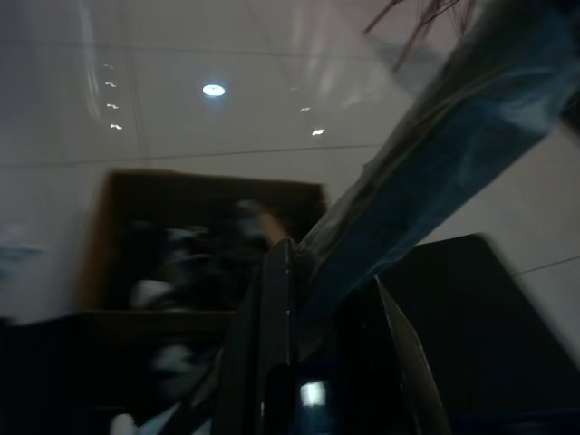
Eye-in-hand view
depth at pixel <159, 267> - 65.5 centimetres
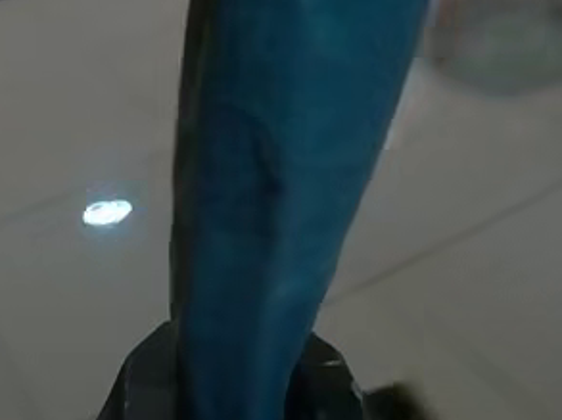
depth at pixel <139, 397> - 7.7 centimetres
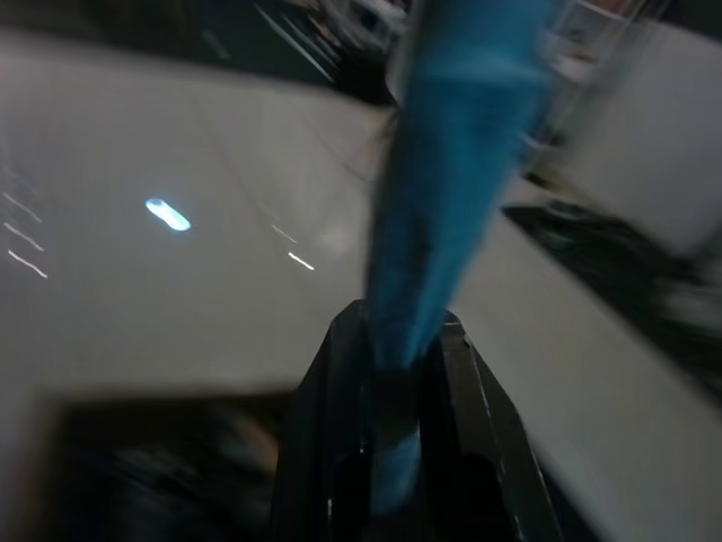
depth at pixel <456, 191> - 6.2 centimetres
